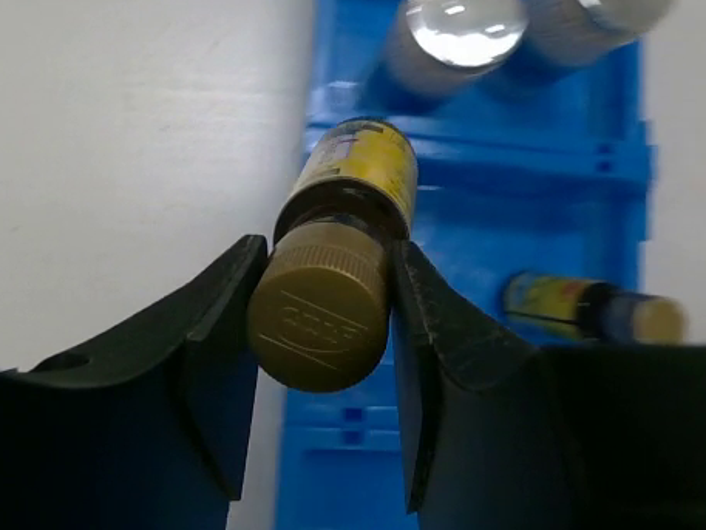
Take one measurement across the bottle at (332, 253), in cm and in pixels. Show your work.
Physical span: about 2.4 cm
Edges: (274, 241), (386, 265)
Span in the image = sqrt((386 - 274)^2 + (265 - 241)^2) = 115 px
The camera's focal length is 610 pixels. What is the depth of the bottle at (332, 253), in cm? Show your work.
Depth = focal length * physical span / span in the image = 610 * 2.4 / 115 = 12.7 cm
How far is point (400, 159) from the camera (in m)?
0.18
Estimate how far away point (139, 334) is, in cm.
8.6
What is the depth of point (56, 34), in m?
0.41
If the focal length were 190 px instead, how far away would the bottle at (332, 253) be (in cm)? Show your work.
Depth = focal length * physical span / span in the image = 190 * 2.4 / 115 = 4.0 cm
